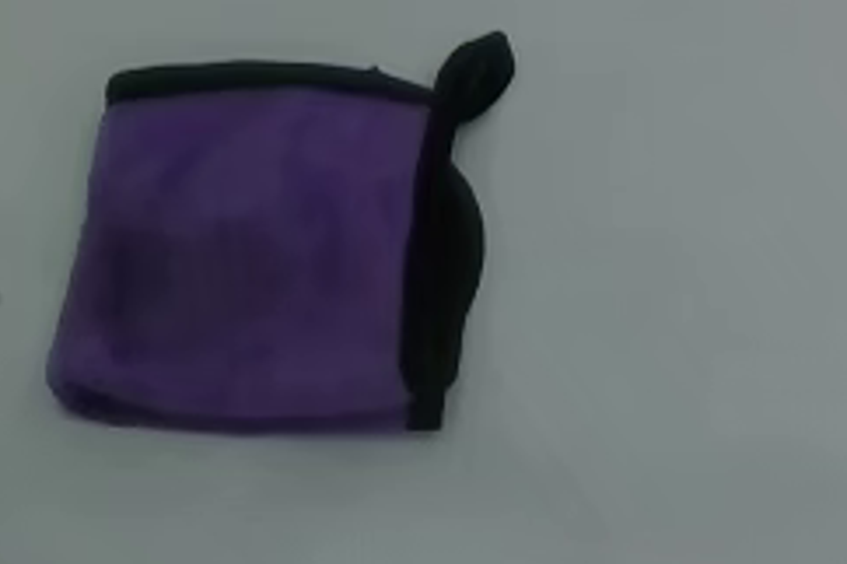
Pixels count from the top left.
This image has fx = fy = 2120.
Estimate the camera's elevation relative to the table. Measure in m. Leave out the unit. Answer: 0.476
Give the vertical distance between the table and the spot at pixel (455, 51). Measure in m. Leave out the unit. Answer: 0.000
